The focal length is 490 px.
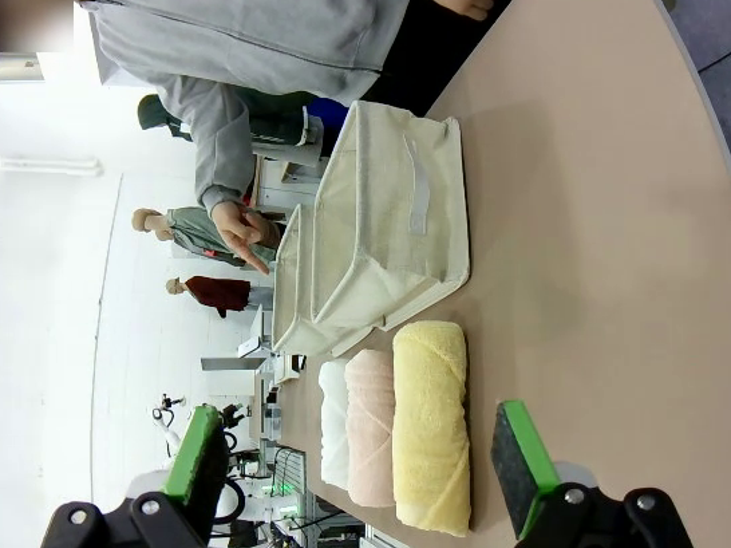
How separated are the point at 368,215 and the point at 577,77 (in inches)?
9.61

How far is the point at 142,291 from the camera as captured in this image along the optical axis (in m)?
5.288

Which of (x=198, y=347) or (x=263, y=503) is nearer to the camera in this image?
(x=263, y=503)

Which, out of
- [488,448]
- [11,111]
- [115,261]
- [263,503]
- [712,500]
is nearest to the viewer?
[712,500]

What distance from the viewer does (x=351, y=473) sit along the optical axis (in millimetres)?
624

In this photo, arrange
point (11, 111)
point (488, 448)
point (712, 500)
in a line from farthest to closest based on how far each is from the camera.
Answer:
point (11, 111), point (488, 448), point (712, 500)

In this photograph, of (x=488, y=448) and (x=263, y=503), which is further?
(x=263, y=503)

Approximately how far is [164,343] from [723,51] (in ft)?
18.171

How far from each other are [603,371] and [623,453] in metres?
0.062

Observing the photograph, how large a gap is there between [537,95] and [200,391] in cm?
537.0

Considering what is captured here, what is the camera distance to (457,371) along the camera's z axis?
1.581 feet

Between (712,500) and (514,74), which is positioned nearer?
(712,500)

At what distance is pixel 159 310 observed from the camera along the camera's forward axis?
5301mm

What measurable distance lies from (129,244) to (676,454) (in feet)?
19.574

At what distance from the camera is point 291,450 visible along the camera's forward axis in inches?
96.79

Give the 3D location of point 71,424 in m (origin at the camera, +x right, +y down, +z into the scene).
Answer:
(-3.237, 1.621, 4.488)

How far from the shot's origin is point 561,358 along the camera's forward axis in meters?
0.368

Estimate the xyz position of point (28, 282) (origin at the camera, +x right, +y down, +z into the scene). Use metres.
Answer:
(-3.933, 0.062, 4.734)

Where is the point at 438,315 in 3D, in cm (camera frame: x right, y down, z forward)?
(9.0, 5.1, 59.1)

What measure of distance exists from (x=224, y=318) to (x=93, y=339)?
1586 mm

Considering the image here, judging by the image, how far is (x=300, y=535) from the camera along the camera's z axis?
76.24 inches

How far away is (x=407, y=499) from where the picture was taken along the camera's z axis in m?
0.450

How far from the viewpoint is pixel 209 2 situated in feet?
1.920
